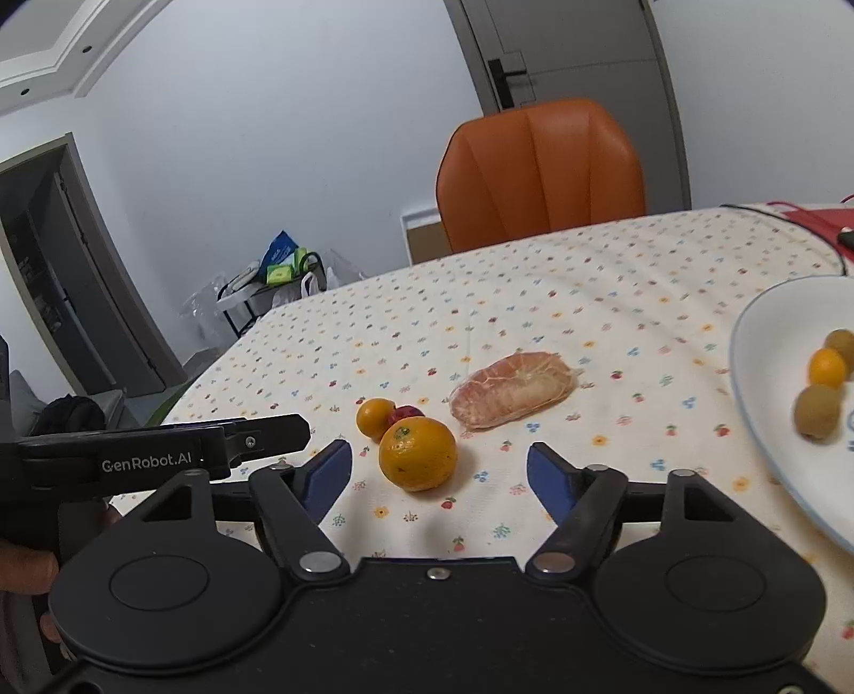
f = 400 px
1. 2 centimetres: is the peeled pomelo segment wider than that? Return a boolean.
True
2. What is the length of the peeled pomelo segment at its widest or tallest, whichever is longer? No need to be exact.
7 centimetres.
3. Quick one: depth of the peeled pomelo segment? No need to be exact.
22 centimetres, roughly.
